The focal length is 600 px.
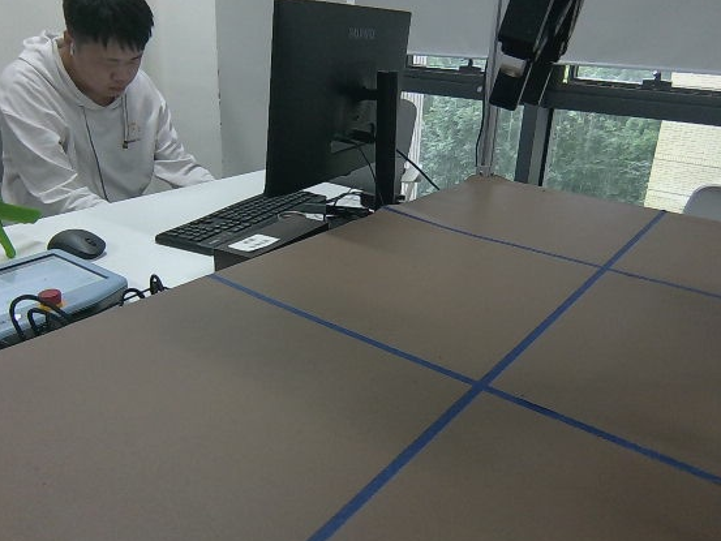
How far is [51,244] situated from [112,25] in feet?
1.670

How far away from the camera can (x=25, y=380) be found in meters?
0.562

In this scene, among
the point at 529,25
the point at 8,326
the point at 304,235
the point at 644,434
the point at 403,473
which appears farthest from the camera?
the point at 304,235

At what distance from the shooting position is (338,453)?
1.585 ft

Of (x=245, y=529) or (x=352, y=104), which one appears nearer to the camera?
(x=245, y=529)

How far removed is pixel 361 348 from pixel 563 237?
1.662 feet

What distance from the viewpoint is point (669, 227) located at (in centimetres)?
106.5

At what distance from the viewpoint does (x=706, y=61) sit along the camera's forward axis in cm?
207.8

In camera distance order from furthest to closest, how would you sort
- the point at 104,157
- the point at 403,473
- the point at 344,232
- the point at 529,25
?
the point at 104,157
the point at 344,232
the point at 403,473
the point at 529,25

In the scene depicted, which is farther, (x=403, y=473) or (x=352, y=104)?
(x=352, y=104)

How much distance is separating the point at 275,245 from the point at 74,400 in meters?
0.517

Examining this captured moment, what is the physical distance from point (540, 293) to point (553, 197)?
501 millimetres

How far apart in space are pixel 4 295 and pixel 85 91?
70.8 cm

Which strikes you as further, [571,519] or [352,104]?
[352,104]

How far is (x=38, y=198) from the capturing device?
1418 mm

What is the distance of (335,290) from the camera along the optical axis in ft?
2.528

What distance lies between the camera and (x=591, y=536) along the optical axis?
16.27 inches

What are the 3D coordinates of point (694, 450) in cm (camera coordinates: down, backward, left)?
(15.0, -50.1, -27.9)

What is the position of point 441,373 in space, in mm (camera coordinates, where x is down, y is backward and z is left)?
(102, -597, -80)

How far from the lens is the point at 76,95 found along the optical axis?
141.6 centimetres

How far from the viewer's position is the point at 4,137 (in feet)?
4.500

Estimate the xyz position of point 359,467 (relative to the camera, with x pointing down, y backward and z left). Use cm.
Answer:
(15.2, -46.8, 0.1)

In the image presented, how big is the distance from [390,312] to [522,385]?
0.191 metres
